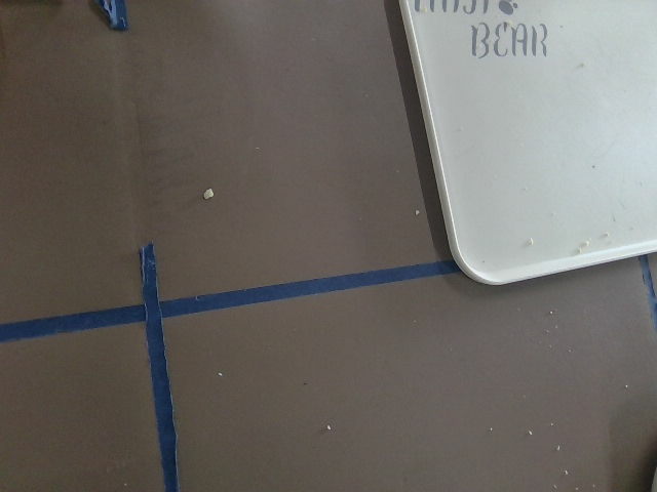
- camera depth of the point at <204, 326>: 11.3 in
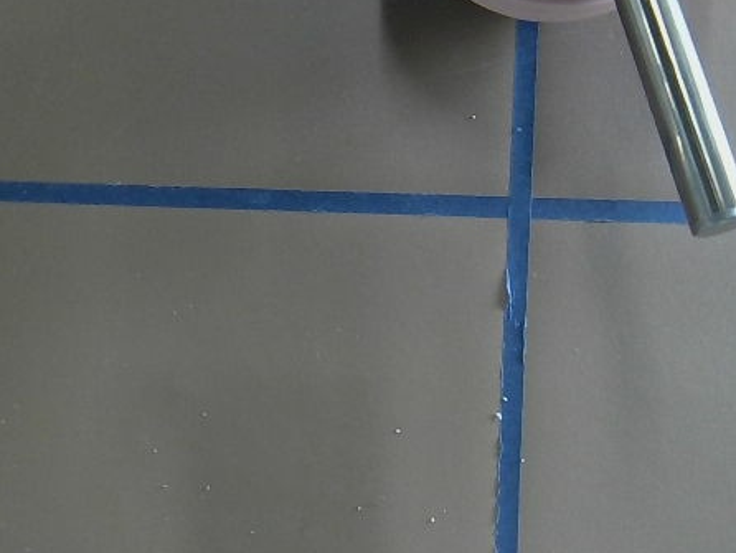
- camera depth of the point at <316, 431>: 13.9 in
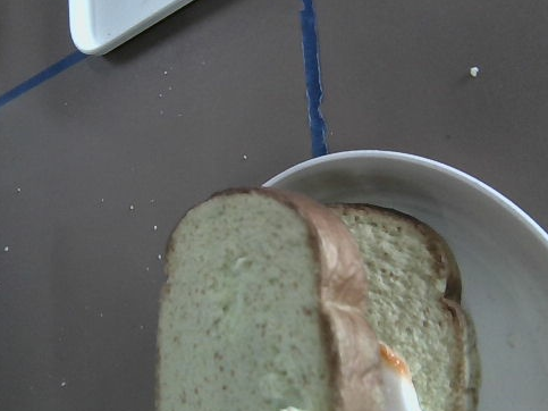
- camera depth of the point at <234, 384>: 5.6 in
